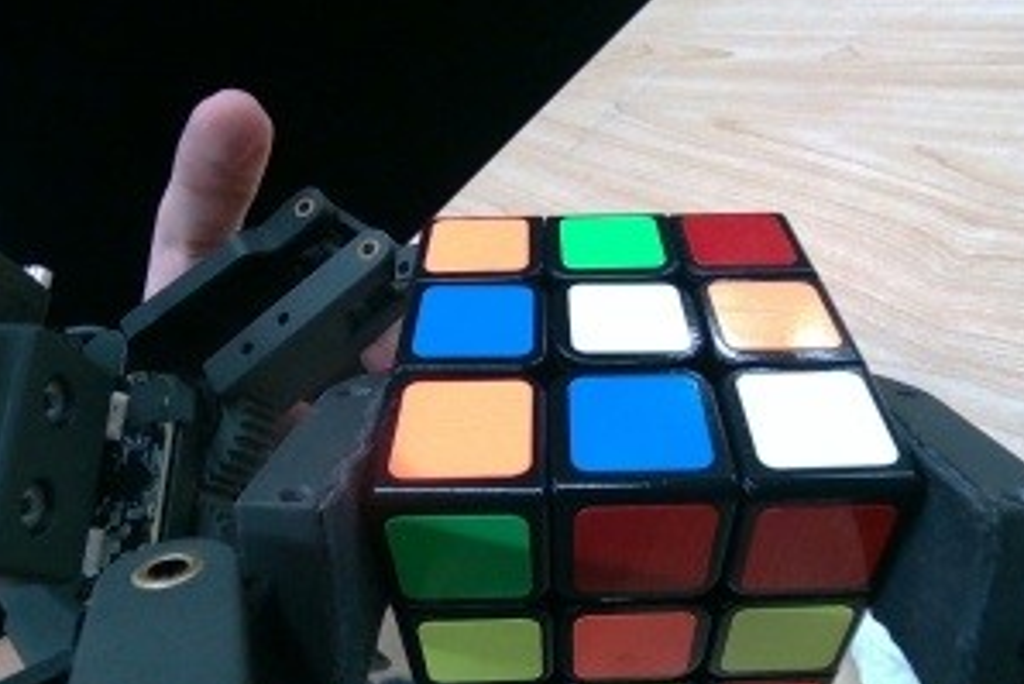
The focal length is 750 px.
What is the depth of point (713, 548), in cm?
7.9
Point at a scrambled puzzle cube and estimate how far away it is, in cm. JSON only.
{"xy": [644, 496], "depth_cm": 7.5}
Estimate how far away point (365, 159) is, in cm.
101.7
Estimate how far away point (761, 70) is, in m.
0.407
